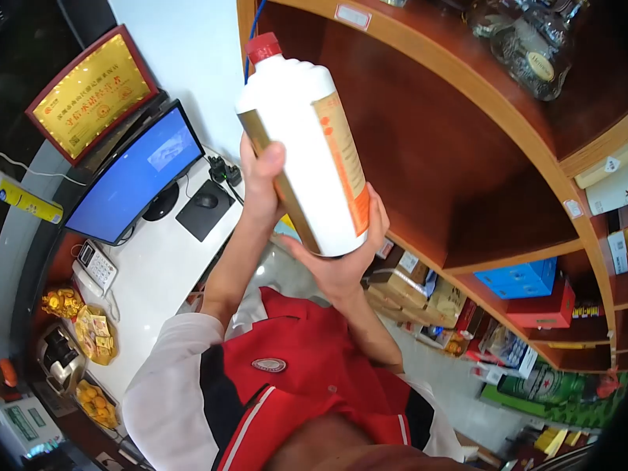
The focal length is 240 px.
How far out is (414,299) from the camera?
3.115 feet

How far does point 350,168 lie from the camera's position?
0.694 ft

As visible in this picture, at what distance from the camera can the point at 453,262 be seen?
0.627 metres

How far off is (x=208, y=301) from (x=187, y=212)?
20.88 inches

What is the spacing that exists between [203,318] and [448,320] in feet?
3.514

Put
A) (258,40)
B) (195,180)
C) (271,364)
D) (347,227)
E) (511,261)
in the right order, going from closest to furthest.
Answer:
(258,40), (347,227), (271,364), (511,261), (195,180)

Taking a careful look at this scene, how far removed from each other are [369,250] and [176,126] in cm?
64.3

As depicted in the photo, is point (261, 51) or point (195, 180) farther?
point (195, 180)

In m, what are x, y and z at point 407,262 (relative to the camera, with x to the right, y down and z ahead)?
(0.395, 0.116, 0.958)

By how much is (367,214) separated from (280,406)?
214 millimetres

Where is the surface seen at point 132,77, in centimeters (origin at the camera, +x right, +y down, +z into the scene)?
(-54.3, -47.3, 45.0)

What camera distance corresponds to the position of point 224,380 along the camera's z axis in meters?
0.214

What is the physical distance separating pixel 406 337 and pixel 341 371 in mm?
1518

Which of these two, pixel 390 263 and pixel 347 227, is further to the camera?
pixel 390 263

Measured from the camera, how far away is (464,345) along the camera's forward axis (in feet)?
4.465

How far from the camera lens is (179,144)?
625mm

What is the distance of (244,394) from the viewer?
204 mm

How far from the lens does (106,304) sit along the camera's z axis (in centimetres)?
64.0

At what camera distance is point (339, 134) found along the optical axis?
193 mm

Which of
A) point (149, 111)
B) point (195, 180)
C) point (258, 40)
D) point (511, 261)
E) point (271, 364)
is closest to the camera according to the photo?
point (258, 40)

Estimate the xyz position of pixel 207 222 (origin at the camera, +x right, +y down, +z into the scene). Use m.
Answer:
(-0.375, -0.043, 0.793)

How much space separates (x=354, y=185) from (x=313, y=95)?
3.62 inches
